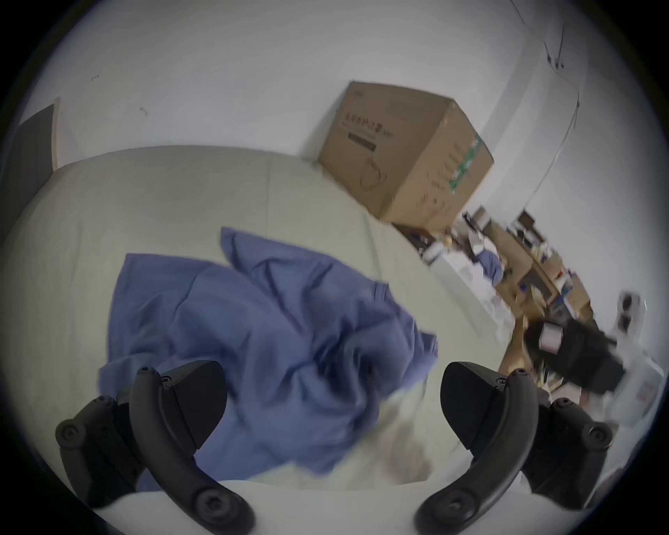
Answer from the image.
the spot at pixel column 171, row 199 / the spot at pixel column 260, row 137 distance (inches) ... 25.0
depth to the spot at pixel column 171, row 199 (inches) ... 13.3
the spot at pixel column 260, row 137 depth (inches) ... 30.3
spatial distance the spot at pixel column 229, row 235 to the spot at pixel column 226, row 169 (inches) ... 14.8
